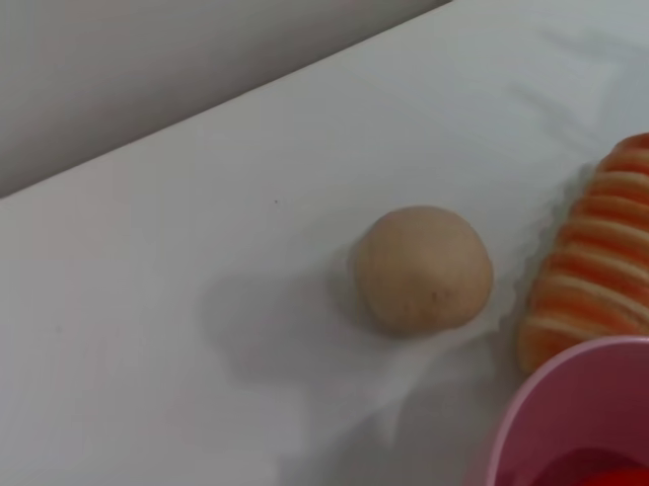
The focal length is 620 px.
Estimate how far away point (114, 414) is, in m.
0.276
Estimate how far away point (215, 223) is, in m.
0.325
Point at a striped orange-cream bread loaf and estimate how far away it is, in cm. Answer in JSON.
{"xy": [593, 253], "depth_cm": 27.4}
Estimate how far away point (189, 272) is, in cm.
31.0
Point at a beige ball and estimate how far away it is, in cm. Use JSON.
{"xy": [422, 268], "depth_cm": 26.7}
